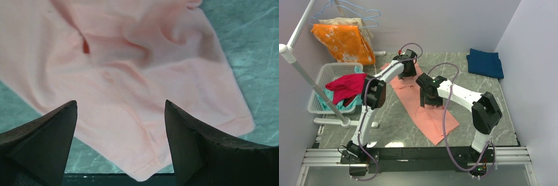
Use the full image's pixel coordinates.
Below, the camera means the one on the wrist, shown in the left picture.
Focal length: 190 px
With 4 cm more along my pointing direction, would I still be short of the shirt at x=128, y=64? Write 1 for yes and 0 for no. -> 1
